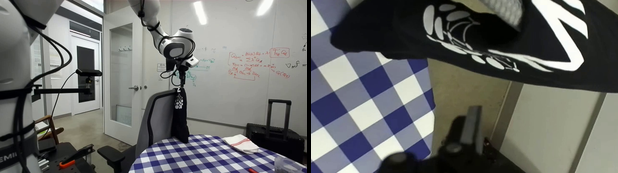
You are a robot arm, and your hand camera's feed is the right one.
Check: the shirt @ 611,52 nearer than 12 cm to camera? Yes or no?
No
